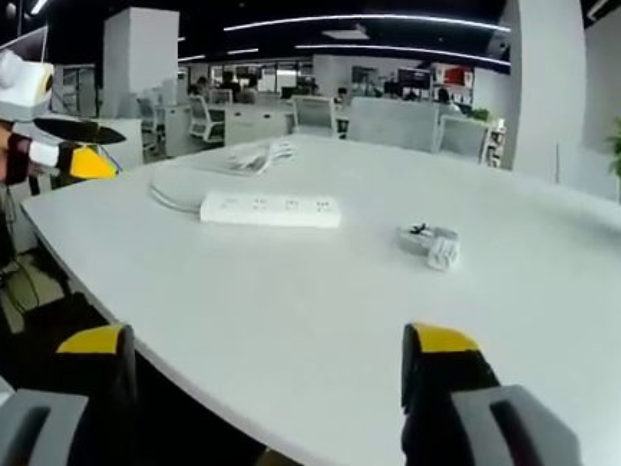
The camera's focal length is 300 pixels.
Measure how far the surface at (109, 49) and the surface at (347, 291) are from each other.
18.2 feet
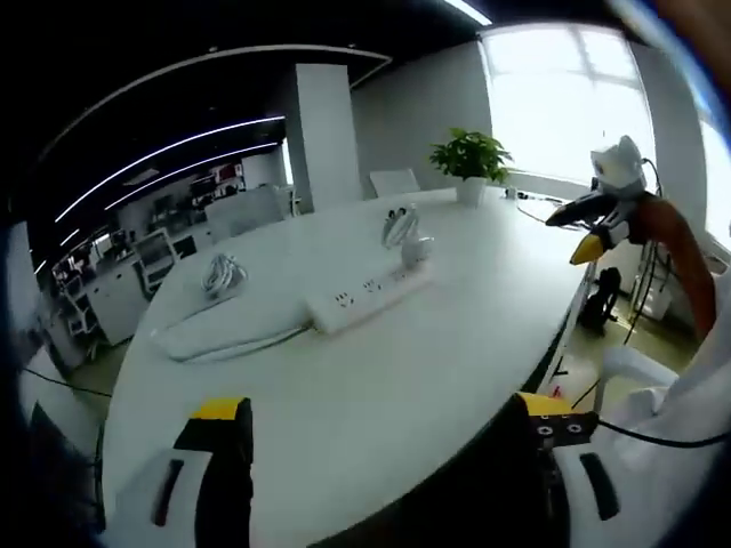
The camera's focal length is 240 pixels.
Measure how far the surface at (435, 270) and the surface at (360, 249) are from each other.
0.7 feet
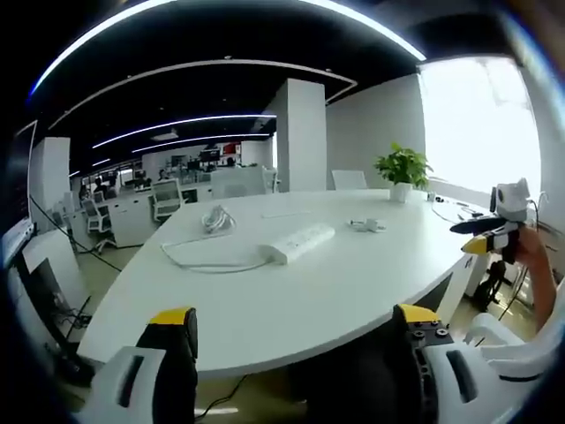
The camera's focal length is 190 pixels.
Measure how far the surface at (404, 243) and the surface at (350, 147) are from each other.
10.6 feet
